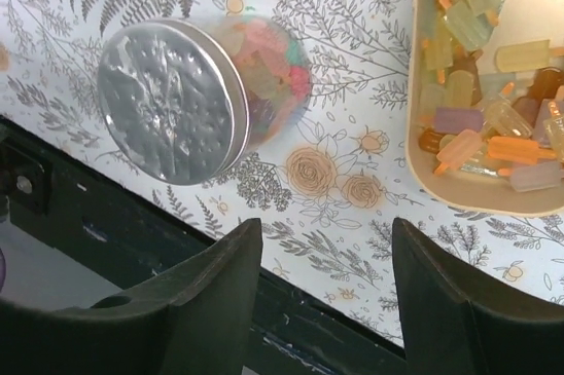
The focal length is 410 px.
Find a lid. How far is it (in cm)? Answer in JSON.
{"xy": [172, 101], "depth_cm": 20.0}
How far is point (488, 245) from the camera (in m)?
0.280
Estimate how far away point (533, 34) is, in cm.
21.9
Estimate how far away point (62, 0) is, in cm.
32.1
